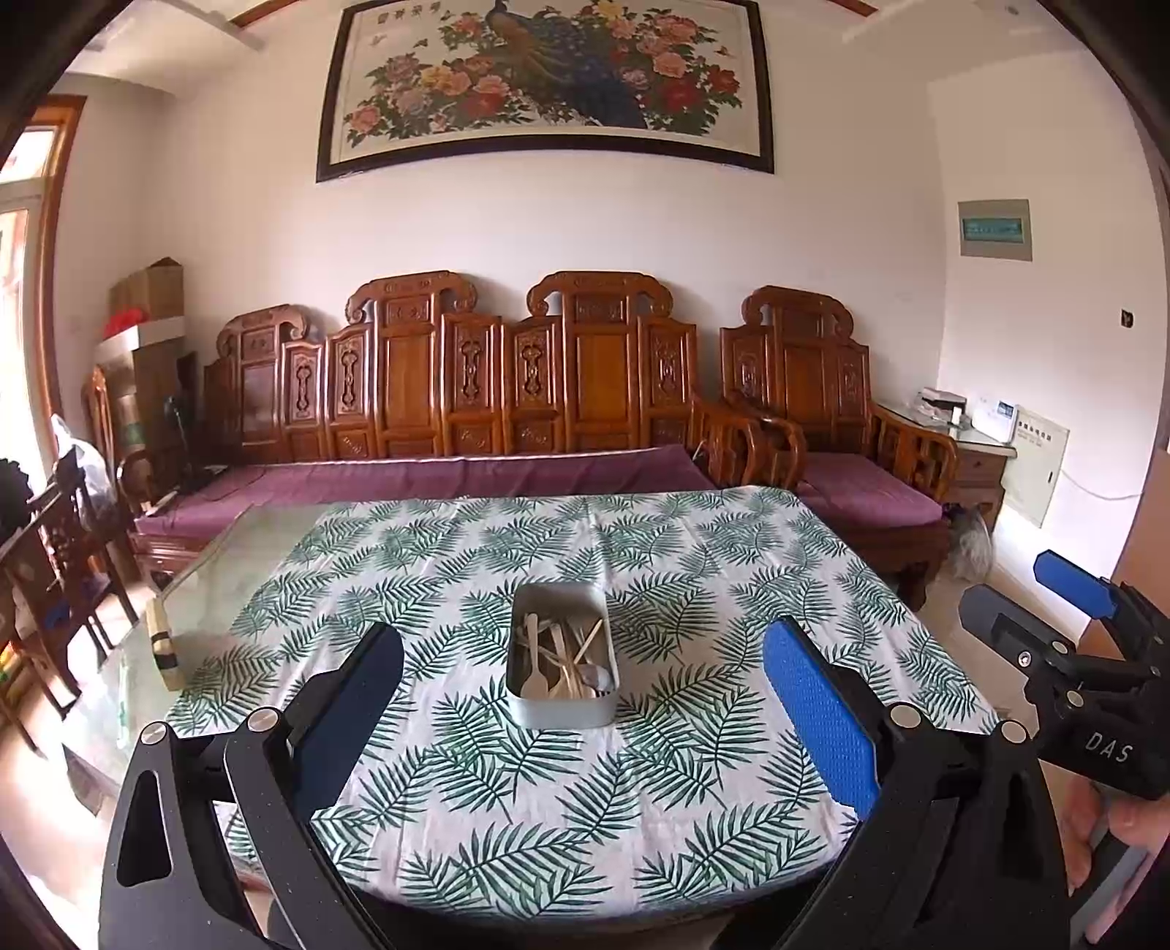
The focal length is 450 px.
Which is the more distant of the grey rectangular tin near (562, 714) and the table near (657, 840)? The grey rectangular tin
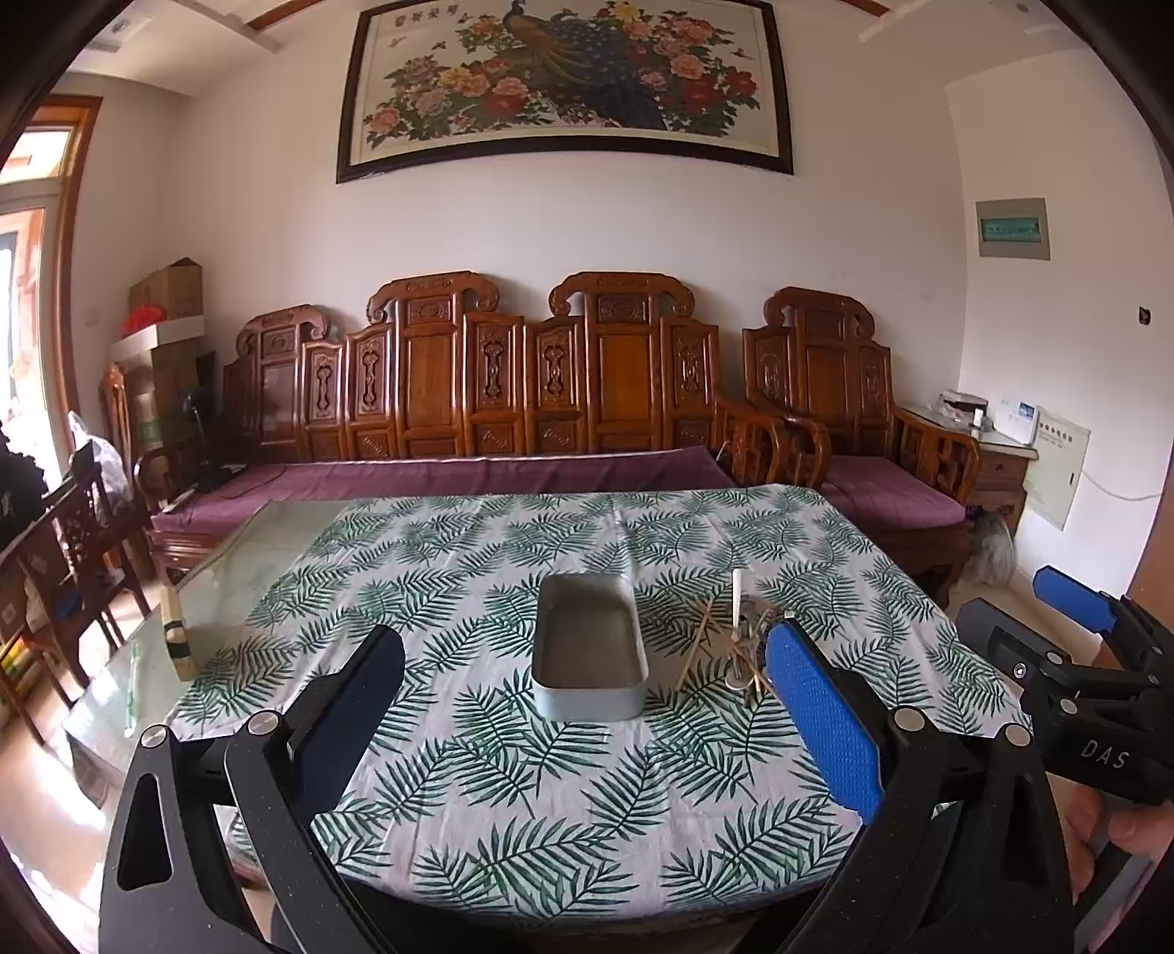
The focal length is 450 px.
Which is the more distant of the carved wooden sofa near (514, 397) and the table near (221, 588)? The carved wooden sofa
